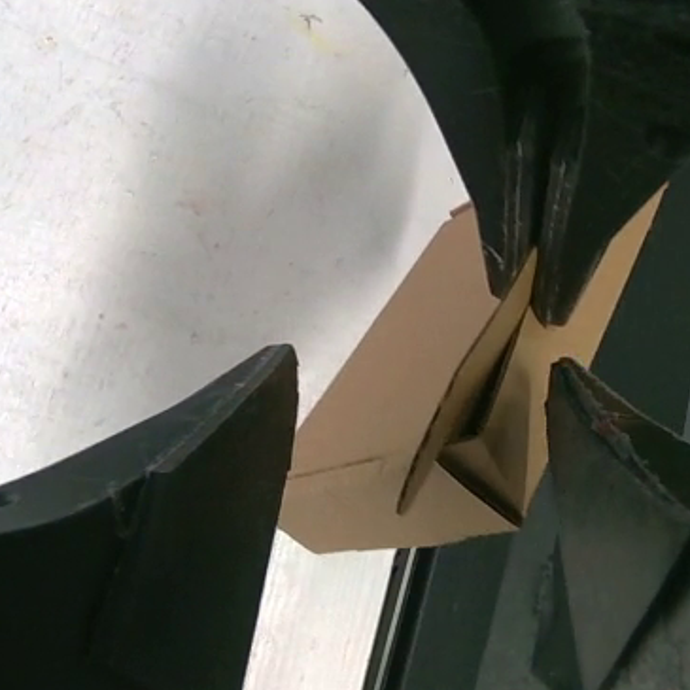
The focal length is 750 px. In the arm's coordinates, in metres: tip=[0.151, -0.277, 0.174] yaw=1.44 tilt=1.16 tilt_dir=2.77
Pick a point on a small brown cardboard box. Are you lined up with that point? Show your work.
Small brown cardboard box: pixel (420, 450)
Where the gripper would land if lowered vertically: (232, 404)
Gap right in the picture ≈ 0.014 m
Gap up in the picture ≈ -0.015 m
Picture right, in the arm's axes = (cos(yaw), sin(yaw)) = (cos(1.44), sin(1.44)) = (0.130, 0.991)
Picture up, in the arm's axes = (-sin(yaw), cos(yaw)) = (-0.991, 0.130)
Move = gap right × picture right + gap up × picture up = 0.014 × (0.130, 0.991) + (-0.015) × (-0.991, 0.130) = (0.017, 0.012) m
New position = tip + move = (0.151, -0.277) + (0.017, 0.012) = (0.168, -0.265) m
Length of the move = √(0.017² + 0.012²) = 0.021 m
Lined up (within 0.02 m)? 0.021 ≥ 0.02, so no
